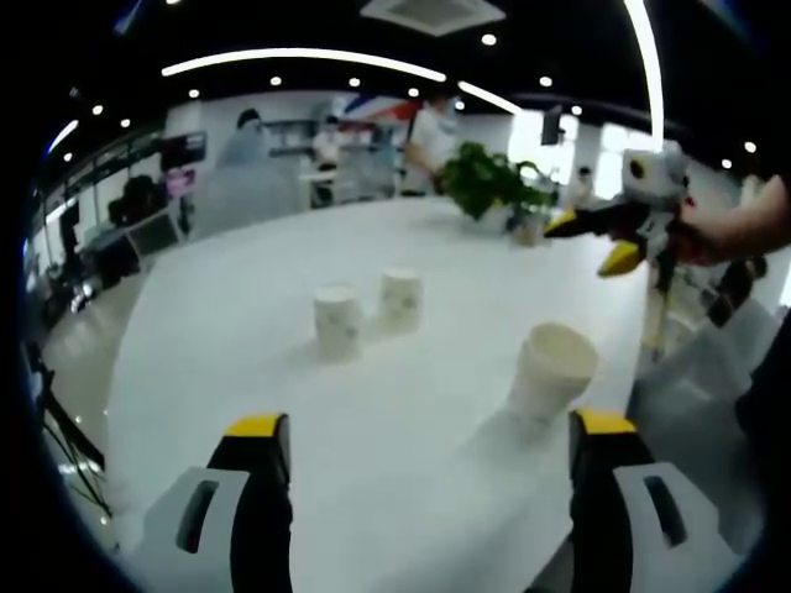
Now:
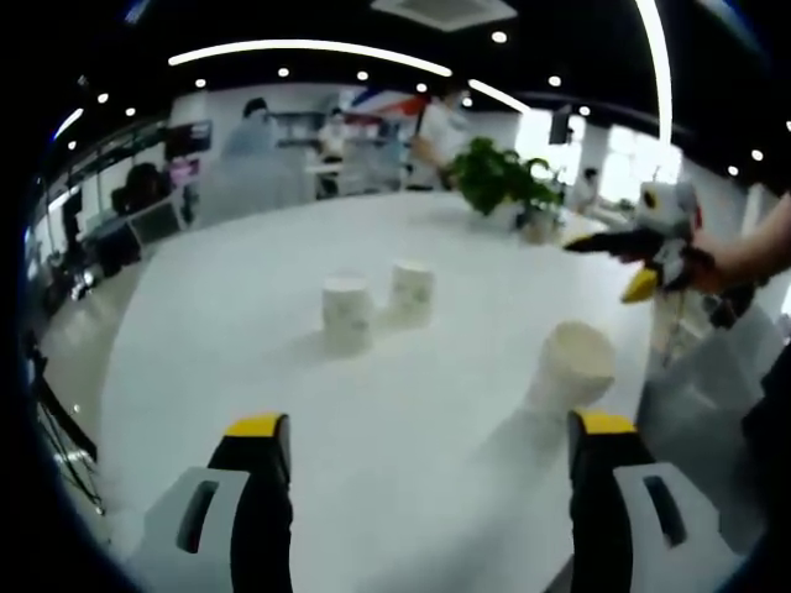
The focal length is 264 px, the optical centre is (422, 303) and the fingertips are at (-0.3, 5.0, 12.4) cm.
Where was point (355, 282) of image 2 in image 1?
[345, 292]
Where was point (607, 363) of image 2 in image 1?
[588, 363]
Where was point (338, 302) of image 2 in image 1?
[328, 312]
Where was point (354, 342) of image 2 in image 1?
[345, 349]
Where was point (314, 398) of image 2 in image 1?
[309, 403]
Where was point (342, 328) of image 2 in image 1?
[336, 334]
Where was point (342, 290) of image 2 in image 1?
[333, 301]
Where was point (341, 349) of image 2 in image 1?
[334, 355]
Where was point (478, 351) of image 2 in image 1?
[465, 354]
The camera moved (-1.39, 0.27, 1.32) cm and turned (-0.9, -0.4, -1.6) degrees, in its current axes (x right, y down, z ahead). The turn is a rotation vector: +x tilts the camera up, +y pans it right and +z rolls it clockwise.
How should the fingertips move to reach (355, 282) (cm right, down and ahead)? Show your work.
In image 1: (345, 292)
Lens distortion: small
Corrected for the turn = (345, 292) rotated by (0.9, 0.4, 1.6) degrees = (347, 286)
Shift in x = 347 − 355 = -8 px, too small to triangulate
Depth by eye ≈ 28.9 cm
Right of the camera ≈ -7.5 cm
Down from the camera ≈ -2.4 cm
From the fingertips = (right, down, depth) − fingertips = (-7.5, -2.4, 28.9) − (-0.3, 5.0, 12.4) = (-7.2, -7.4, 16.5) cm
Between the fingers? no
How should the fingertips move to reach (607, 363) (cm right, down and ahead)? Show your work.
In image 1: (588, 363)
Lens distortion: too large to triangulate
Depth by eye ≈ 18.0 cm
Right of the camera ≈ 15.7 cm
Down from the camera ≈ 5.1 cm
From the fingertips = (right, down, depth) − fingertips = (15.7, 5.1, 18.0) − (-0.3, 5.0, 12.4) = (16.0, 0.1, 5.6) cm
Between the fingers? no
